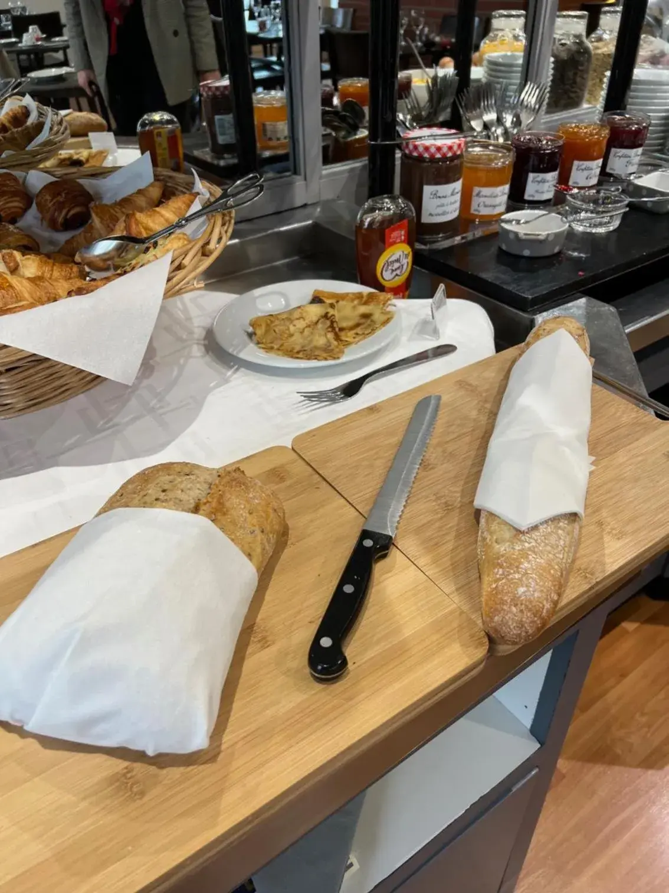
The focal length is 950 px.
Tell me: the white paper wrapper on baguette @ (x=540, y=436) or the white plate @ (x=277, y=303), which is nearer the camera? -> The white paper wrapper on baguette
Figure out the length of the white plate @ (x=277, y=303). -> 25.4 cm
Do you know how wide the seeded bread loaf @ (x=526, y=552) is? -> 8.6 cm
Please compute the straight-line distance between the seeded bread loaf @ (x=526, y=552) and the bread knife @ (x=370, y=545). -> 14.4 cm
I'm about to grab the bread knife @ (x=370, y=545). How wide is it? -> 3.0 cm
The bread knife @ (x=370, y=545) is how far from the camera? -> 89.3 cm
